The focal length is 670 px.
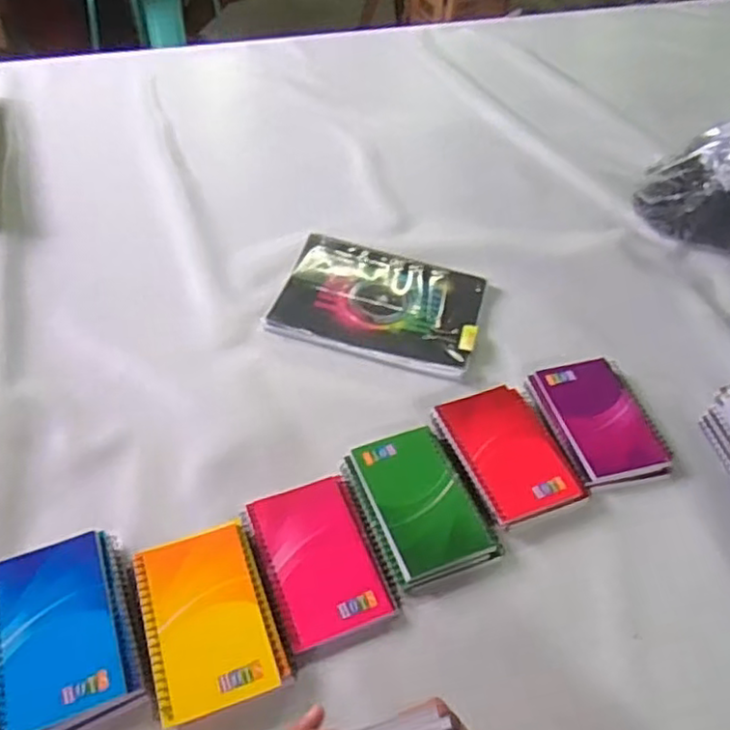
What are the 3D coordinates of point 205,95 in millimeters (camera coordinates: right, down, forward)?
(-234, -396, 980)

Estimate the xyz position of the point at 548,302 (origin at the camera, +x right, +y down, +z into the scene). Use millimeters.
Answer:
(206, -70, 750)

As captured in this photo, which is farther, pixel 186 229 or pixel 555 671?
pixel 186 229

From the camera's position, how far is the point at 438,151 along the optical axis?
3.049 feet

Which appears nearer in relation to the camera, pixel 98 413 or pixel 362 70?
pixel 98 413

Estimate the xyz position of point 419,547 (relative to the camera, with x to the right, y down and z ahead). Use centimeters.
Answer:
(4.5, 14.9, 54.6)

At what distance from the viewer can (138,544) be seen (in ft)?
1.780

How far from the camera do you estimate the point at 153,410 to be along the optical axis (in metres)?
0.636

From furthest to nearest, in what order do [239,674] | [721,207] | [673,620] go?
[721,207] → [673,620] → [239,674]

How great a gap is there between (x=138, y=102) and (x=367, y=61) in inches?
13.95

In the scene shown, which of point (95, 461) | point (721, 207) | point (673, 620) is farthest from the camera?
point (721, 207)

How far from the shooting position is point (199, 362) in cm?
67.6

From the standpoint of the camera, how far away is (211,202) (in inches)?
32.65

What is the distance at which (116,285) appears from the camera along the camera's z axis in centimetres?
73.6

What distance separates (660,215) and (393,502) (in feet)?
1.719

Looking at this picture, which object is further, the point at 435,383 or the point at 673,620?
the point at 435,383

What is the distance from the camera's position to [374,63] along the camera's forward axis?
1.043m

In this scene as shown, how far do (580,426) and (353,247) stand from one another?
0.326 metres

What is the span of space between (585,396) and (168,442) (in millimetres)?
398

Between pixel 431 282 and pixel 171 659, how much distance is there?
0.452 metres

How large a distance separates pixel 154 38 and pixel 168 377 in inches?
61.20

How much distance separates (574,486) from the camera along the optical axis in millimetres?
583

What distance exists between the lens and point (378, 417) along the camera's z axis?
2.125 feet
